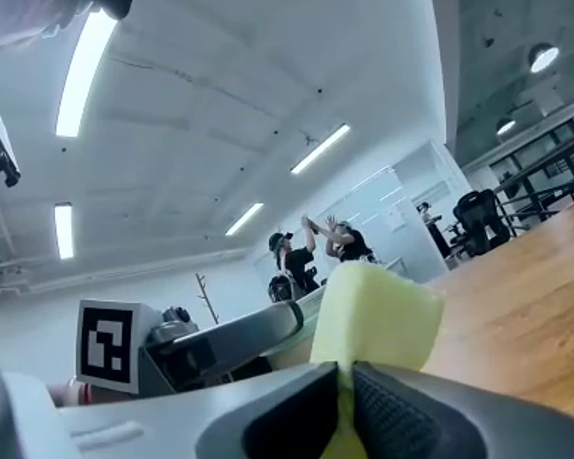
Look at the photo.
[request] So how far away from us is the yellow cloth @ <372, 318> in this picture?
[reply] The yellow cloth @ <372, 318> sits about 10 centimetres away.
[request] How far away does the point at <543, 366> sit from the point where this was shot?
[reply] Somewhere near 11 centimetres.
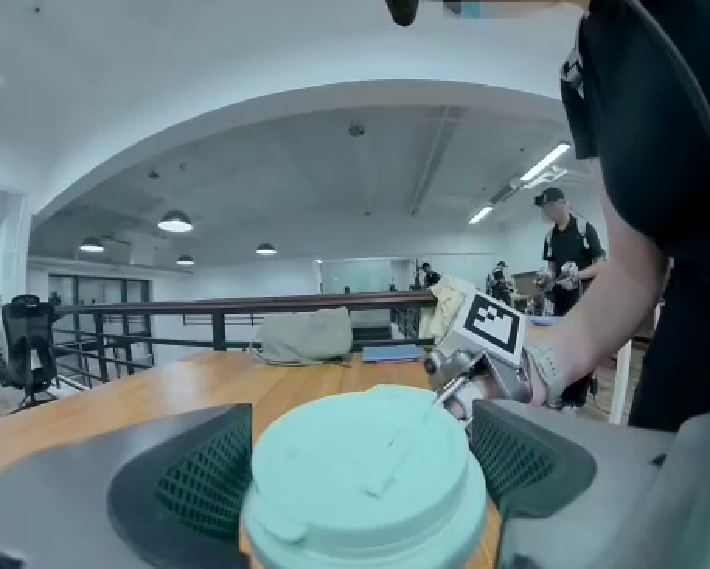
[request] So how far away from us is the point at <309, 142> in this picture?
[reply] The point at <309, 142> sits about 332 centimetres away.
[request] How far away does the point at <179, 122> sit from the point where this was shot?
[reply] Somewhere near 117 centimetres.
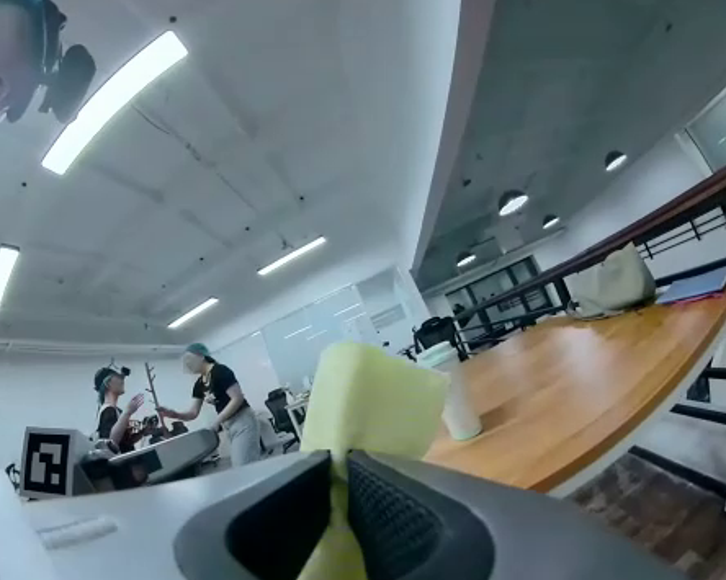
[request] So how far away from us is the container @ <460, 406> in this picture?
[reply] The container @ <460, 406> sits about 44 centimetres away.
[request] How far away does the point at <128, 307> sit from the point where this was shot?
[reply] Somewhere near 372 centimetres.
